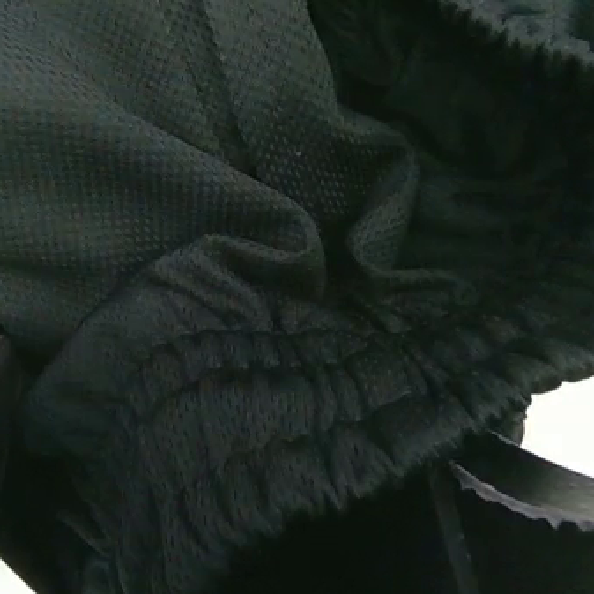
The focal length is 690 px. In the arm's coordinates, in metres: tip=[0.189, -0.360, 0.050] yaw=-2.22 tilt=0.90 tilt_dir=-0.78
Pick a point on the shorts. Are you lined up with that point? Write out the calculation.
Shorts: at (230, 252)
Spot straight below the gripper: (169, 355)
Error right in the picture ≈ 0.006 m
Error up in the picture ≈ 0.021 m
Picture right, in the arm's axes = (cos(yaw), sin(yaw)) = (cos(-2.22), sin(-2.22)) = (-0.605, -0.797)
Picture up, in the arm's axes = (-sin(yaw), cos(yaw)) = (0.797, -0.605)
Move = error right × picture right + error up × picture up = 0.006 × (-0.605, -0.797) + 0.021 × (0.797, -0.605) = (0.013, -0.017) m
Goal = tip + move = (0.189, -0.360) + (0.013, -0.017) = (0.202, -0.377) m
Distance to move = √(0.013² + (-0.017)²) = 0.021 m
Lined up (within 0.02 m)? 0.021 ≥ 0.02, so no
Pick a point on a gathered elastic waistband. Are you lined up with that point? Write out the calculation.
Gathered elastic waistband: at (480, 252)
Spot straight below the gripper: (169, 355)
Error right in the picture ≈ 0.049 m
Error up in the picture ≈ 0.021 m
Picture right, in the arm's axes = (cos(yaw), sin(yaw)) = (cos(-2.22), sin(-2.22)) = (-0.605, -0.797)
Picture up, in the arm's axes = (-sin(yaw), cos(yaw)) = (0.797, -0.605)
Move = error right × picture right + error up × picture up = 0.049 × (-0.605, -0.797) + 0.021 × (0.797, -0.605) = (-0.013, -0.052) m
Goal = tip + move = (0.189, -0.360) + (-0.013, -0.052) = (0.176, -0.412) m
Distance to move = √((-0.013)² + (-0.052)²) = 0.054 m
Lined up (within 0.02 m)? 0.054 ≥ 0.02, so no
